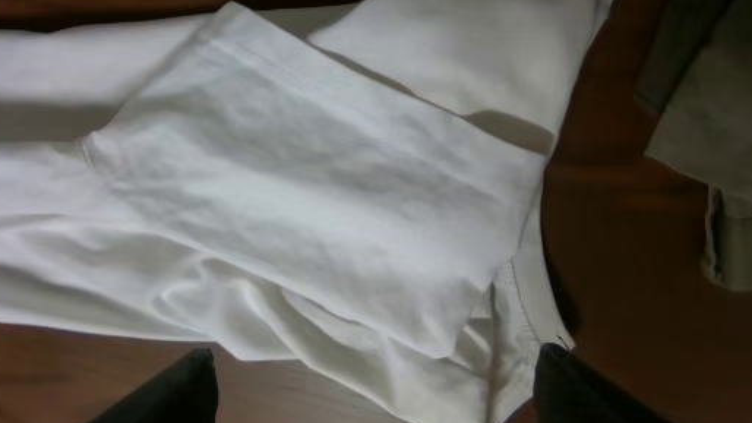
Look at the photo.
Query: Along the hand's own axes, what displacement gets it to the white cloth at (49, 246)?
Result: left by 17.6 cm, down by 5.3 cm, forward by 15.1 cm
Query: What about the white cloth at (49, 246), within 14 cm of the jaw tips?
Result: nope
